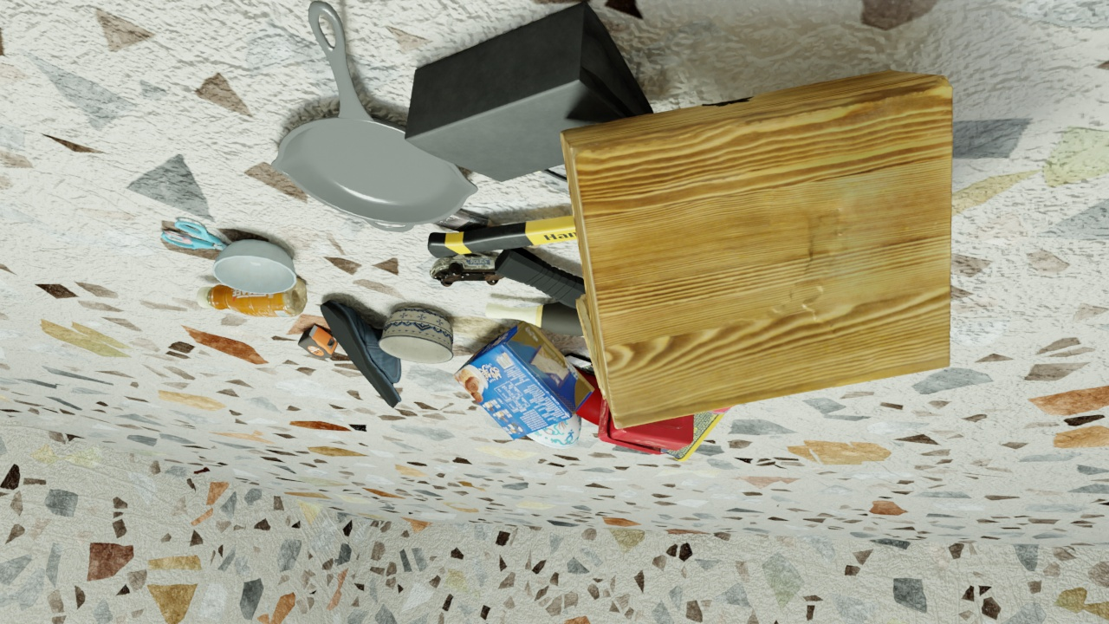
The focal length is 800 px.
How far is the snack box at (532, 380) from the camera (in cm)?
126.9
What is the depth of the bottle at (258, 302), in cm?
116.6
